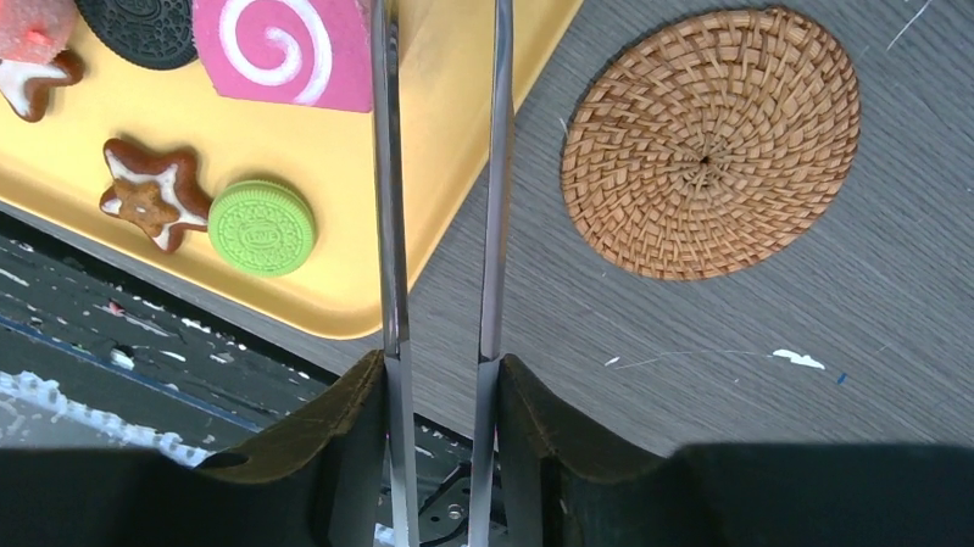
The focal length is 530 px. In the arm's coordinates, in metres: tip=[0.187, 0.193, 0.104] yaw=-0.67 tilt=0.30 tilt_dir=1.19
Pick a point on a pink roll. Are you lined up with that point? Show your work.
Pink roll: at (3, 29)
Where the gripper would land: (462, 218)
Offset right in the image ≈ -0.139 m
Offset up in the image ≈ 0.077 m
Image right, in the arm's axes = (cos(yaw), sin(yaw)) = (cos(-0.67), sin(-0.67)) = (0.784, -0.621)
Image up, in the arm's axes = (-sin(yaw), cos(yaw)) = (0.621, 0.784)
Move = offset right * image right + offset up * image up = -0.139 * (0.784, -0.621) + 0.077 * (0.621, 0.784) = (-0.061, 0.147) m
Goal = tip + move = (0.187, 0.193) + (-0.061, 0.147) = (0.126, 0.340) m
Length of the move = sqrt((-0.061)^2 + 0.147^2) = 0.159 m
Lined up (within 0.02 m)? 0.159 >= 0.02, so no
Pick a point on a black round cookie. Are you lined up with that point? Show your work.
Black round cookie: at (143, 27)
Where the gripper would land: (462, 218)
Offset right in the image ≈ -0.110 m
Offset up in the image ≈ 0.076 m
Image right, in the arm's axes = (cos(yaw), sin(yaw)) = (cos(-0.67), sin(-0.67)) = (0.784, -0.621)
Image up, in the arm's axes = (-sin(yaw), cos(yaw)) = (0.621, 0.784)
Move = offset right * image right + offset up * image up = -0.110 * (0.784, -0.621) + 0.076 * (0.621, 0.784) = (-0.039, 0.128) m
Goal = tip + move = (0.187, 0.193) + (-0.039, 0.128) = (0.148, 0.321) m
Length of the move = sqrt((-0.039)^2 + 0.128^2) = 0.134 m
Lined up (within 0.02 m)? 0.134 >= 0.02, so no
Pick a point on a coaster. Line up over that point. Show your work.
Coaster: at (713, 143)
Where the gripper would land: (462, 218)
Offset right in the image ≈ 0.093 m
Offset up in the image ≈ 0.038 m
Image right, in the arm's axes = (cos(yaw), sin(yaw)) = (cos(-0.67), sin(-0.67)) = (0.784, -0.621)
Image up, in the arm's axes = (-sin(yaw), cos(yaw)) = (0.621, 0.784)
Move = offset right * image right + offset up * image up = 0.093 * (0.784, -0.621) + 0.038 * (0.621, 0.784) = (0.097, -0.028) m
Goal = tip + move = (0.187, 0.193) + (0.097, -0.028) = (0.284, 0.165) m
Length of the move = sqrt(0.097^2 + (-0.028)^2) = 0.101 m
Lined up already (within 0.02 m)? 0.101 >= 0.02, so no
